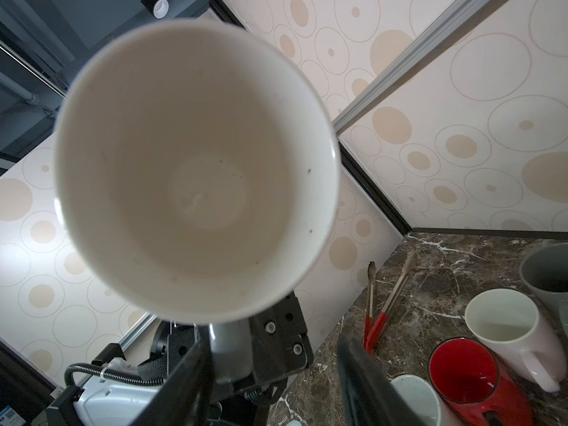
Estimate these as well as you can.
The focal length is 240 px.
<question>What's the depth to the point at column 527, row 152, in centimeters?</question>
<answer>43.4 centimeters</answer>
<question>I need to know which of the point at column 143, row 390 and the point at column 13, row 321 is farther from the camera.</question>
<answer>the point at column 13, row 321</answer>
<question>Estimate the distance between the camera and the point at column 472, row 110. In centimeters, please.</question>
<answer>45.0 centimeters</answer>
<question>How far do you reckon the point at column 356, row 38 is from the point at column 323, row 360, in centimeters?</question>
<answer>74.7 centimeters</answer>
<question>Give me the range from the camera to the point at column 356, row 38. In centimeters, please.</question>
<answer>50.7 centimeters</answer>
